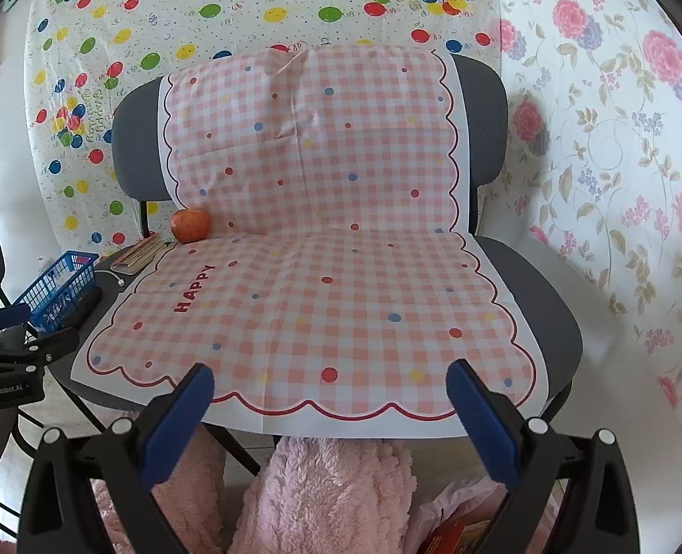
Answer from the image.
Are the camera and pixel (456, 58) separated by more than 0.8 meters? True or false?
False

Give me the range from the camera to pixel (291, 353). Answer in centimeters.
About 27.8 centimeters

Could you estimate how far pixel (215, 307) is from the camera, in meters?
About 0.325 meters

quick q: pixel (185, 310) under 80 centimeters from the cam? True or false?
True

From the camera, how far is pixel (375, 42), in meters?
About 0.506 meters

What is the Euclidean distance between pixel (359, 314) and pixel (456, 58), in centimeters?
About 50.1 centimeters

